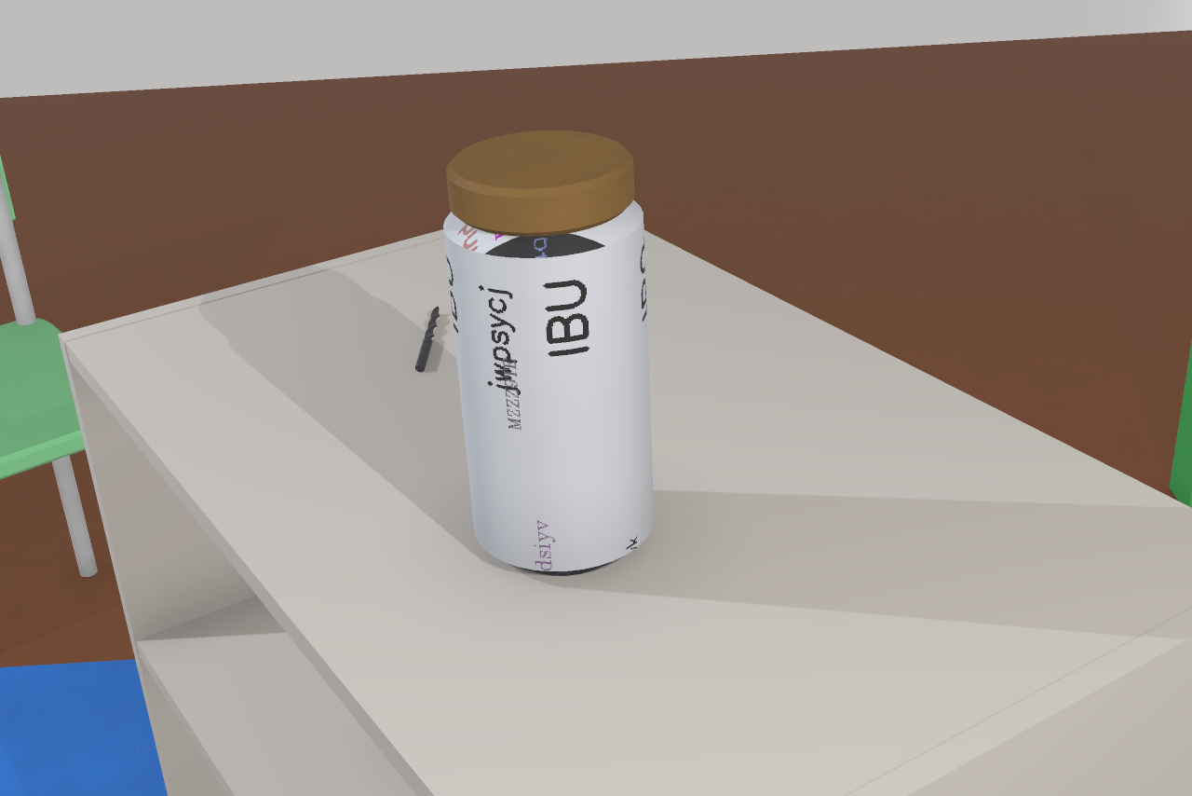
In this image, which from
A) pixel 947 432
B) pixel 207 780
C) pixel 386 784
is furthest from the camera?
pixel 207 780

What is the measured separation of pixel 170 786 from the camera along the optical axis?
0.817 meters

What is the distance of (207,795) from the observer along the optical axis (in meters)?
0.832

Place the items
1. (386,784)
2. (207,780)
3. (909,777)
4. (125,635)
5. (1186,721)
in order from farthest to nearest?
(125,635)
(207,780)
(386,784)
(1186,721)
(909,777)

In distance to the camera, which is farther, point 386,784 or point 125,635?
point 125,635

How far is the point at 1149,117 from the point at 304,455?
4161mm

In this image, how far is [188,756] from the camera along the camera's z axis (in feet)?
2.676

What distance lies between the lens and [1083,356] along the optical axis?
9.924 ft

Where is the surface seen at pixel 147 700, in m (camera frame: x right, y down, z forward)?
(-0.235, 0.158, 0.791)

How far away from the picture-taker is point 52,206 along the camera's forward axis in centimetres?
408.7

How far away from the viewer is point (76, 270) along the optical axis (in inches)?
144.70

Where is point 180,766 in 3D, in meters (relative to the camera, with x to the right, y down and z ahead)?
(-0.224, 0.199, 0.815)

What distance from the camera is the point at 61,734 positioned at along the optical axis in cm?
98.5

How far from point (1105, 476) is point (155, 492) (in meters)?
0.448

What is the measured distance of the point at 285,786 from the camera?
0.670 meters

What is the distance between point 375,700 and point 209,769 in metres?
0.414

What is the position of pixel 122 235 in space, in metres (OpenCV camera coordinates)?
(-1.213, -0.416, 3.871)

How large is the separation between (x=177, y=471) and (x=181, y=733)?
278 millimetres

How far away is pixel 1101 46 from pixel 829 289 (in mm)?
2164

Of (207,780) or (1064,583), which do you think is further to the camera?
(207,780)

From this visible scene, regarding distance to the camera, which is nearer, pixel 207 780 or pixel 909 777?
pixel 909 777

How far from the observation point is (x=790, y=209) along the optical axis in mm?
3810

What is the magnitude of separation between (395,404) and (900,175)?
3526 mm
